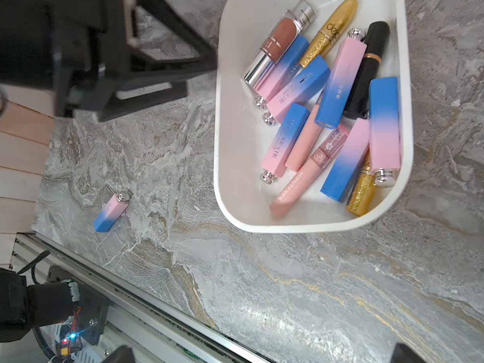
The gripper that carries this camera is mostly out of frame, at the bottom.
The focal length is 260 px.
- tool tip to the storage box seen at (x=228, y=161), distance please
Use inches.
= 7.9
